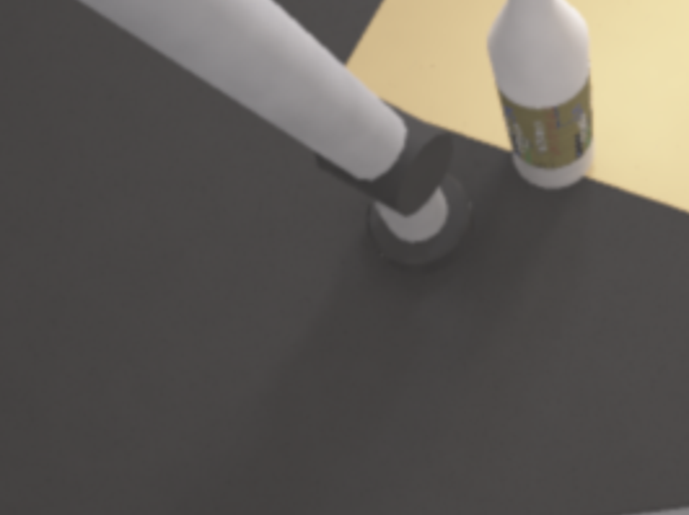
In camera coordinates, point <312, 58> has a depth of 48 centimetres.
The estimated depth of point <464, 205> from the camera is 76 centimetres.
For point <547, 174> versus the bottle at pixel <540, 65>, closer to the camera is the bottle at pixel <540, 65>.
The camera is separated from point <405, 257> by 76 centimetres.
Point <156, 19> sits 38 centimetres from the camera.
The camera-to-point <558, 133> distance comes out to 68 centimetres.
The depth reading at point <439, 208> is 73 centimetres.
